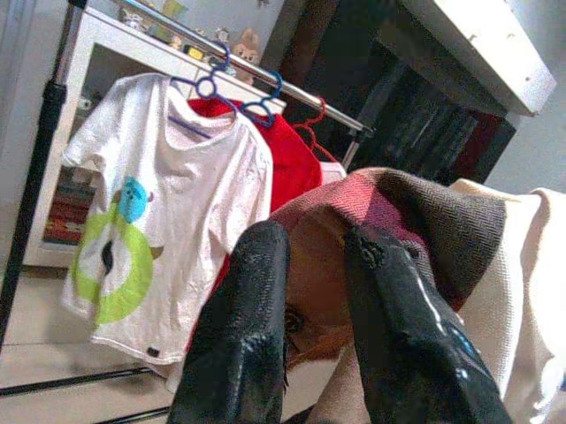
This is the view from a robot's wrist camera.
need distance point 288,90 to point 471,271
1. 0.737 m
2. 1.151 m
1. 0.737 m
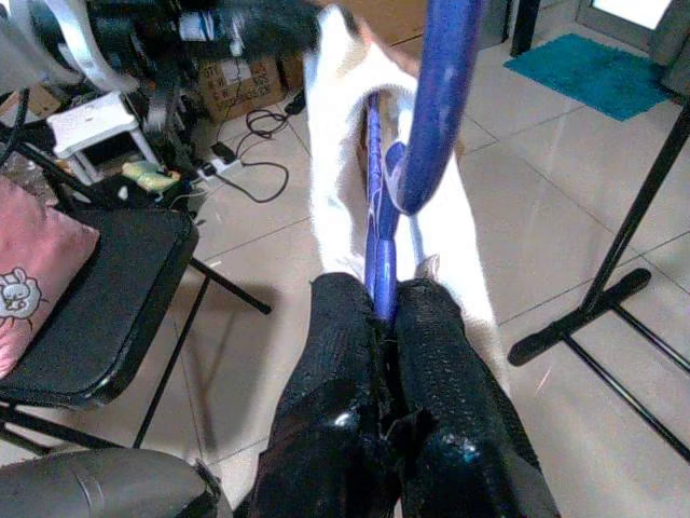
need distance point 632,258 to point 670,318
1. 0.085 m
2. 0.163 m
2. 0.163 m
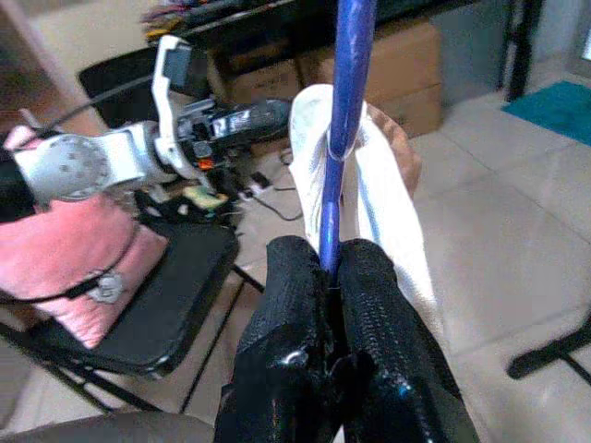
need distance point 342,364 to point 199,22
1. 1.409 m
2. 2.957 m
3. 6.206 m
1. 1.409 m
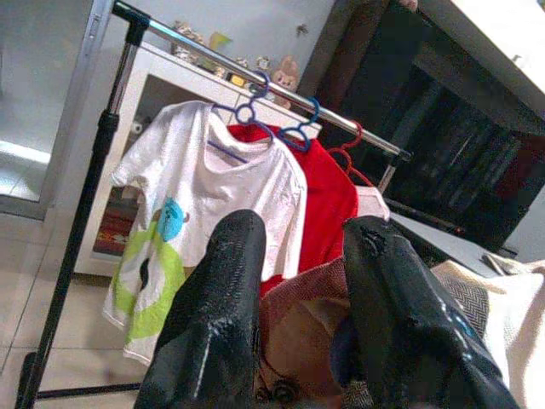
need distance point 195,164 to point 331,176
1. 0.287 m
2. 0.418 m
1. 0.287 m
